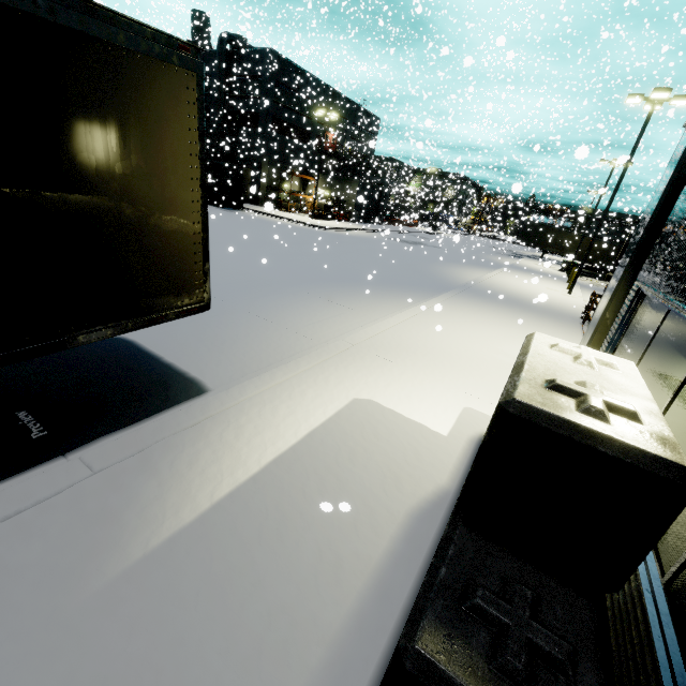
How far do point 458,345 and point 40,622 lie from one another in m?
8.21

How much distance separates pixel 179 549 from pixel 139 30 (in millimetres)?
4510

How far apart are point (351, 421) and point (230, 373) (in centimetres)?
242

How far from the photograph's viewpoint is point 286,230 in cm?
2575

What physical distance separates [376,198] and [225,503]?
46.9 meters

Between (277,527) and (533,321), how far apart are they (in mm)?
12240

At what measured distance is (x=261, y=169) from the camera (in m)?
38.5

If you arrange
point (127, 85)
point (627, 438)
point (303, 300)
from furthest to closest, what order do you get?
point (303, 300)
point (127, 85)
point (627, 438)

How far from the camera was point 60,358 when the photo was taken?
5.50 metres

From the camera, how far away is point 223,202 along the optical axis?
32.5 m

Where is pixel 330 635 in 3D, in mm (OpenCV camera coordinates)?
(-89, 2111, 2479)

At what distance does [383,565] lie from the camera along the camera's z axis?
3.03 metres

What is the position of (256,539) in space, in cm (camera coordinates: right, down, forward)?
(-76, 173, 303)

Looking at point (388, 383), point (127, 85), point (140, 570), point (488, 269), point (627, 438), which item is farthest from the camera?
point (488, 269)

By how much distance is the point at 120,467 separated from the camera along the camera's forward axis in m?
3.46

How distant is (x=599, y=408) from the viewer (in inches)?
81.2

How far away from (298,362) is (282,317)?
309 cm

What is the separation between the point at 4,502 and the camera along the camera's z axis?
114 inches

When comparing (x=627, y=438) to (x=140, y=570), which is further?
(x=140, y=570)

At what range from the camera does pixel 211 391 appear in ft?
17.3

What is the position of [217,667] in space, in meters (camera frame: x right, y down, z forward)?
(-0.81, 2.09, 2.21)

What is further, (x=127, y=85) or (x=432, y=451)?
(x=432, y=451)

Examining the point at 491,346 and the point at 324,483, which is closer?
the point at 324,483
